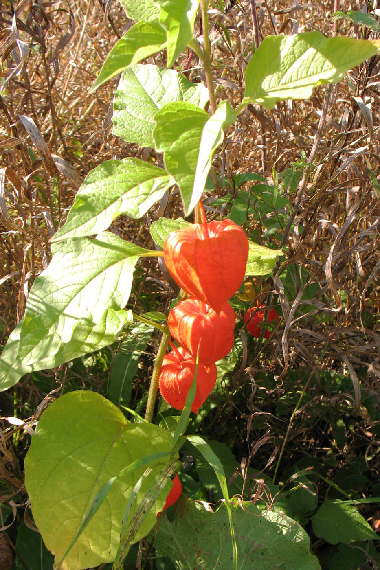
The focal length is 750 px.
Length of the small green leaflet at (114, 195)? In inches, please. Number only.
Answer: 3.0
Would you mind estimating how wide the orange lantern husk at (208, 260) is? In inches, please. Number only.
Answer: 1.8
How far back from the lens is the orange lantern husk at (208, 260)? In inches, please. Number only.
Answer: 16.1
